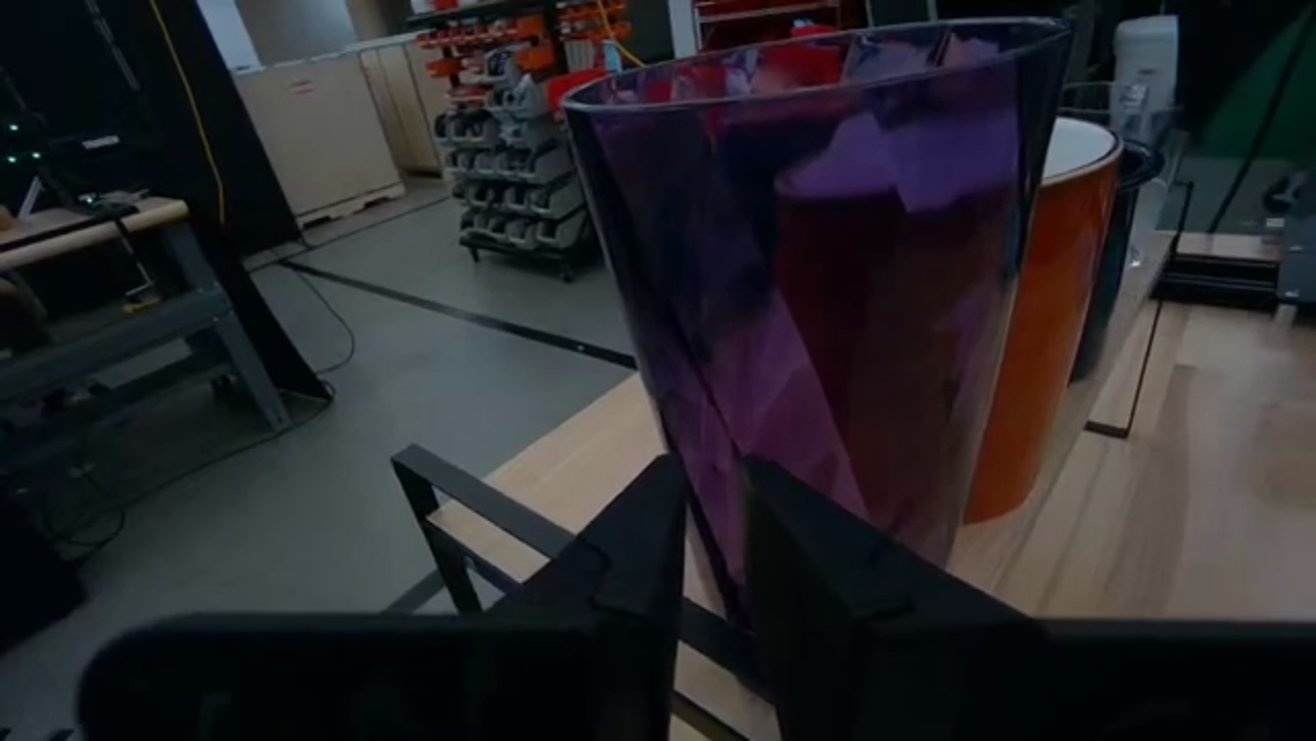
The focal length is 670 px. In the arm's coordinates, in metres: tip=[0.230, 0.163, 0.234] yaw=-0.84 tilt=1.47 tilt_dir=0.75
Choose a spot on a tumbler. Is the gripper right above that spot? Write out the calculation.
Tumbler: at (864, 309)
Spot straight below the gripper: below the image
Gap right in the image ≈ 0.026 m
Gap up in the image ≈ 0.010 m
Image right, in the arm's axes = (cos(yaw), sin(yaw)) = (cos(-0.84), sin(-0.84)) = (0.667, -0.745)
Image up, in the arm's axes = (-sin(yaw), cos(yaw)) = (0.745, 0.667)
Move = gap right · image right + gap up · image up = 0.026 · (0.667, -0.745) + 0.010 · (0.745, 0.667) = (0.025, -0.013) m
New position = tip + move = (0.230, 0.163) + (0.025, -0.013) = (0.255, 0.150) m
Distance to move = √(0.025² + (-0.013)²) = 0.028 m
Lined up (within 0.02 m)? 0.028 ≥ 0.02, so no
